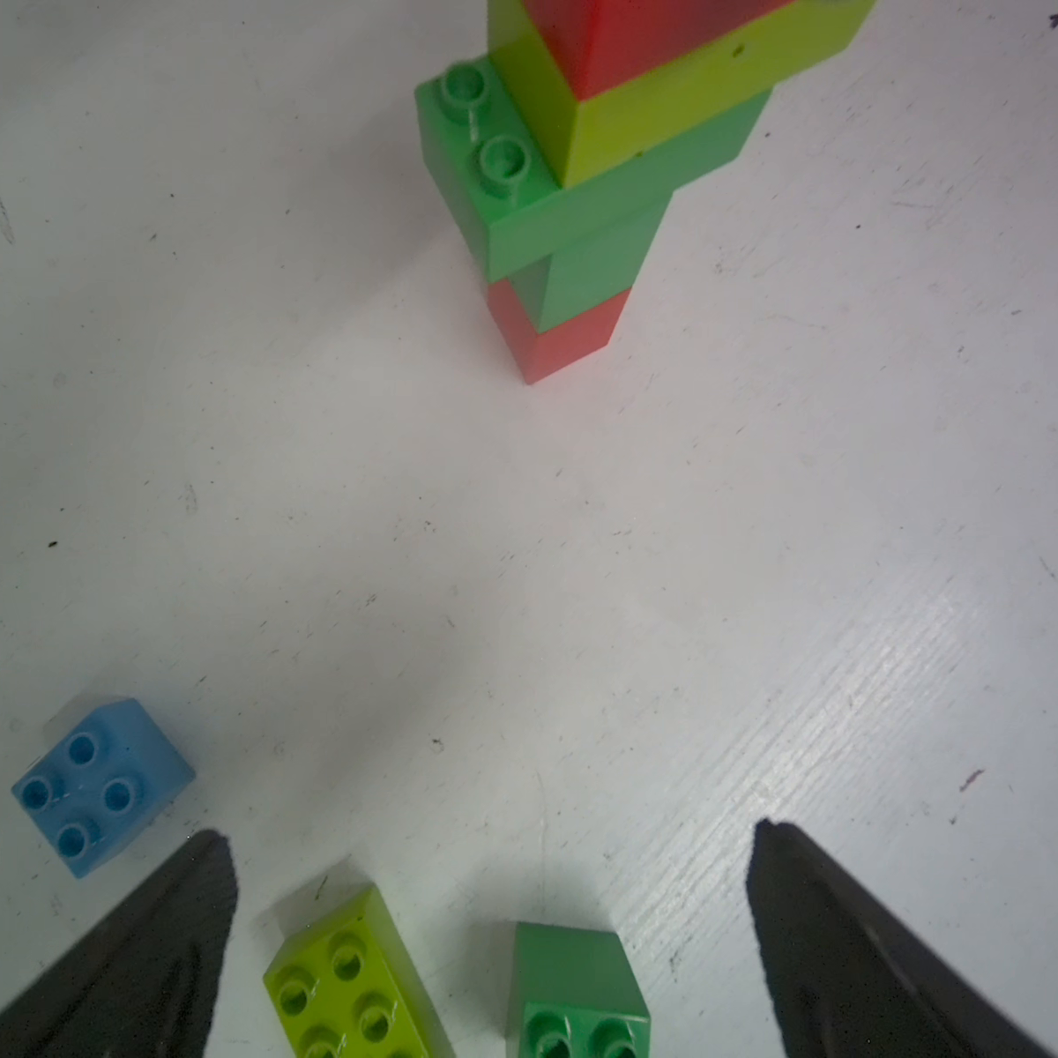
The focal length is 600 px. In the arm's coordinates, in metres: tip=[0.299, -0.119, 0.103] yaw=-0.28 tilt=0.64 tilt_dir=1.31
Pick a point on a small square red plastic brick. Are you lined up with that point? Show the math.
Small square red plastic brick: at (548, 350)
Spot straight below the gripper: (506, 742)
Error right in the image ≈ 0.013 m
Error up in the image ≈ 0.113 m
Image right, in the arm's axes = (cos(yaw), sin(yaw)) = (cos(-0.28), sin(-0.28)) = (0.961, -0.276)
Image up, in the arm's axes = (-sin(yaw), cos(yaw)) = (0.276, 0.961)
Move = error right × image right + error up × image up = 0.013 × (0.961, -0.276) + 0.113 × (0.276, 0.961) = (0.044, 0.105) m
New position = tip + move = (0.299, -0.119) + (0.044, 0.105) = (0.343, -0.014) m
Distance to move = √(0.044² + 0.105²) = 0.114 m
Lined up (within 0.02 m)? 0.114 ≥ 0.02, so no
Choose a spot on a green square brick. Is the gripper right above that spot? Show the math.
Green square brick: at (577, 1004)
Spot straight below the gripper: (506, 742)
Error right in the image ≈ 0.017 m
Error up in the image ≈ -0.053 m
Image right, in the arm's axes = (cos(yaw), sin(yaw)) = (cos(-0.28), sin(-0.28)) = (0.961, -0.276)
Image up, in the arm's axes = (-sin(yaw), cos(yaw)) = (0.276, 0.961)
Move = error right × image right + error up × image up = 0.017 × (0.961, -0.276) + (-0.053) × (0.276, 0.961) = (0.002, -0.056) m
New position = tip + move = (0.299, -0.119) + (0.002, -0.056) = (0.301, -0.175) m
Distance to move = √(0.002² + (-0.056)²) = 0.056 m
Lined up (within 0.02 m)? 0.056 ≥ 0.02, so no
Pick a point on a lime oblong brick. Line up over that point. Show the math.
Lime oblong brick: at (343, 982)
Spot straight below the gripper: (506, 742)
Error right in the image ≈ -0.044 m
Error up in the image ≈ -0.054 m
Image right, in the arm's axes = (cos(yaw), sin(yaw)) = (cos(-0.28), sin(-0.28)) = (0.961, -0.276)
Image up, in the arm's axes = (-sin(yaw), cos(yaw)) = (0.276, 0.961)
Move = error right × image right + error up × image up = -0.044 × (0.961, -0.276) + (-0.054) × (0.276, 0.961) = (-0.057, -0.040) m
New position = tip + move = (0.299, -0.119) + (-0.057, -0.040) = (0.242, -0.159) m
Distance to move = √((-0.057)² + (-0.040)²) = 0.070 m
Lined up before moving (within 0.02 m)? 0.070 ≥ 0.02, so no
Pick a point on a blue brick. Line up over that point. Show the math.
Blue brick: at (114, 773)
Spot straight below the gripper: (506, 742)
Error right in the image ≈ -0.112 m
Error up in the image ≈ -0.004 m
Image right, in the arm's axes = (cos(yaw), sin(yaw)) = (cos(-0.28), sin(-0.28)) = (0.961, -0.276)
Image up, in the arm's axes = (-sin(yaw), cos(yaw)) = (0.276, 0.961)
Move = error right × image right + error up × image up = -0.112 × (0.961, -0.276) + (-0.004) × (0.276, 0.961) = (-0.109, 0.027) m
New position = tip + move = (0.299, -0.119) + (-0.109, 0.027) = (0.190, -0.092) m
Distance to move = √((-0.109)² + 0.027²) = 0.112 m
Lined up before moving (within 0.02 m)? 0.112 ≥ 0.02, so no
